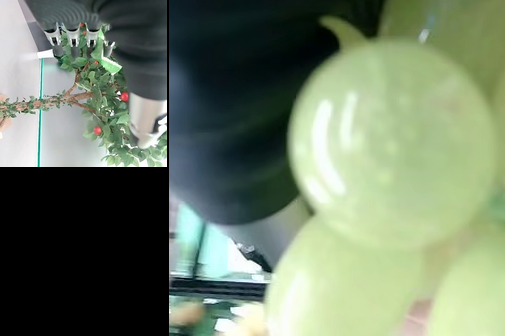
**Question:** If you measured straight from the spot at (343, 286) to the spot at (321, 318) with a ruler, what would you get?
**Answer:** 0.008 meters

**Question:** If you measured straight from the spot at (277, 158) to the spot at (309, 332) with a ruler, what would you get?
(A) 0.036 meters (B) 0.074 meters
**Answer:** A

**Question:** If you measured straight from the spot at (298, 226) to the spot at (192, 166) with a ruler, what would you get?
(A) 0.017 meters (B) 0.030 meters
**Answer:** B

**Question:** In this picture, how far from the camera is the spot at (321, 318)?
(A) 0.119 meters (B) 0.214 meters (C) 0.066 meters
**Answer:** C

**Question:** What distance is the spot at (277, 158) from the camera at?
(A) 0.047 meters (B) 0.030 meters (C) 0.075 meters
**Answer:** C

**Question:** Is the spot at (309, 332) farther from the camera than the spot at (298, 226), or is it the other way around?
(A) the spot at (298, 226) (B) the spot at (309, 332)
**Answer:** A

